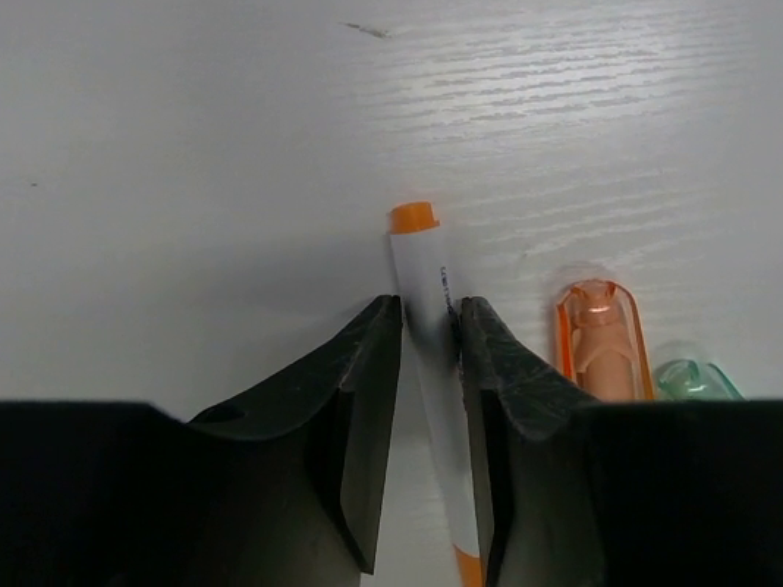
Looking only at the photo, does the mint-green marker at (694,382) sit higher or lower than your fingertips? In the photo, the mint-green marker at (694,382) appears lower than the fingertips.
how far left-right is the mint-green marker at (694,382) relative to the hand Should be 7.1 centimeters to the right.
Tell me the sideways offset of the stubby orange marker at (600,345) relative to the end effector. It's 4.4 centimeters to the right.
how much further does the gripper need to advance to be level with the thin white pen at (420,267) 0.7 centimeters.
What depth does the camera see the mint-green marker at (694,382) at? I'd say 15.0 centimeters.
